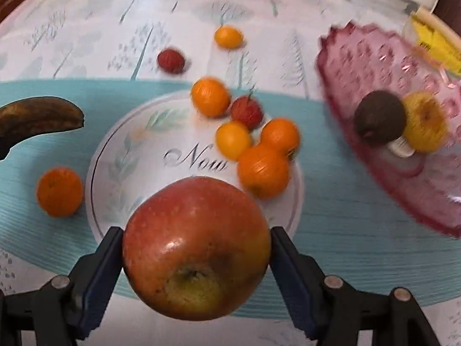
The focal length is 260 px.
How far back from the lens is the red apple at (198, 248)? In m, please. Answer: Along the camera's viewing axis, the red apple at (198, 248) is 0.086 m out.
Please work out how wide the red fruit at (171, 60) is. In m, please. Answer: The width of the red fruit at (171, 60) is 0.035 m.
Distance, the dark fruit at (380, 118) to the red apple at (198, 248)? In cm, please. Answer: The real-world distance between the dark fruit at (380, 118) and the red apple at (198, 248) is approximately 21.1 cm.
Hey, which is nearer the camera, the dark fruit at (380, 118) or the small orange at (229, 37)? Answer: Between the dark fruit at (380, 118) and the small orange at (229, 37), the lens is nearest to the dark fruit.
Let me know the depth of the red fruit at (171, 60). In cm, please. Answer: The red fruit at (171, 60) is at a depth of 27.1 cm.
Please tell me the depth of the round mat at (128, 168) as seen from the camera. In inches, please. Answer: The range from the camera to the round mat at (128, 168) is 9.3 in.
